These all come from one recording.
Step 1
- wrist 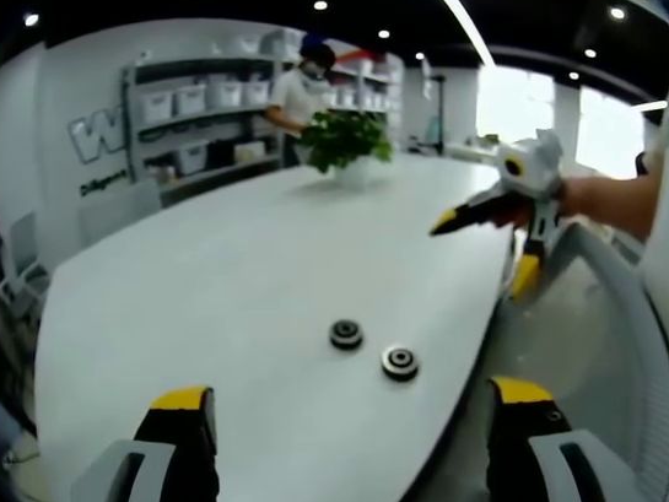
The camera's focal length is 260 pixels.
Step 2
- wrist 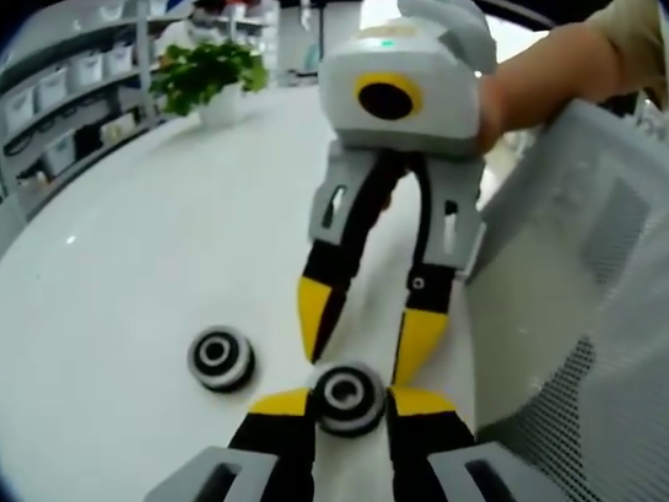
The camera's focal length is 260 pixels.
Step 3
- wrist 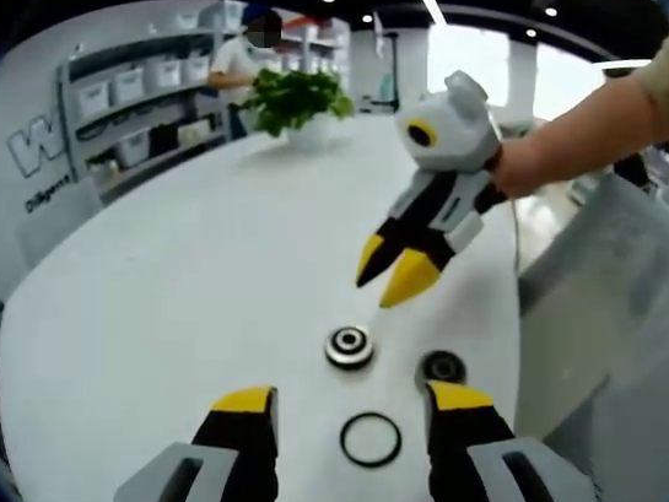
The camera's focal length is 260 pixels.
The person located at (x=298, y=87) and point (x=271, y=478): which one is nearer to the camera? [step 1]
point (x=271, y=478)

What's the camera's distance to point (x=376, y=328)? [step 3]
9.5 inches

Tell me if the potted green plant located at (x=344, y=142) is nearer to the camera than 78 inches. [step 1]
yes

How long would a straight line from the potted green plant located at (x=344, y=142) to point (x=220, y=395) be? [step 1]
33.3 inches

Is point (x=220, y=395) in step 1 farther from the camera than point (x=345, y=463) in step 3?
yes

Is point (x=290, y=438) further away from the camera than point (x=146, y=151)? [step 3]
no

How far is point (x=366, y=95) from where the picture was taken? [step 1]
140.3 inches

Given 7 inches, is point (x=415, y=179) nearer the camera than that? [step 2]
no

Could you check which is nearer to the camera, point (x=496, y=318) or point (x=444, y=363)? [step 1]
point (x=444, y=363)

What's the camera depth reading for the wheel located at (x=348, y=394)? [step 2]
4.8 inches

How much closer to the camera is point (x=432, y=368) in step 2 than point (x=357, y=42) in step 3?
151.7 inches

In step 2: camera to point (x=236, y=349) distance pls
5.5 inches

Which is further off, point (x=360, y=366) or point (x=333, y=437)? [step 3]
point (x=360, y=366)

